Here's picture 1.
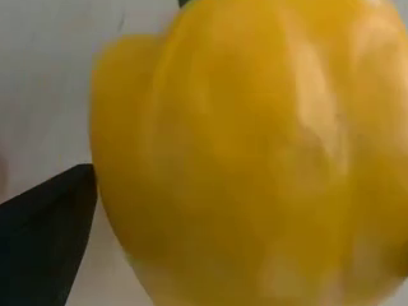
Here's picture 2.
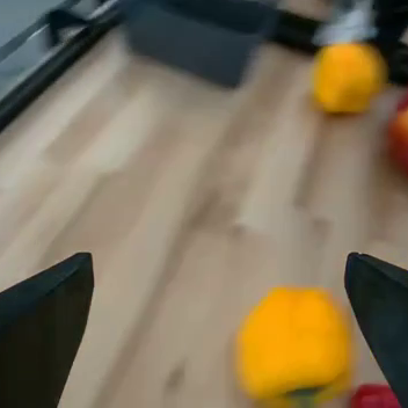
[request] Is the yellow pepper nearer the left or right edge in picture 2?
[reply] Right
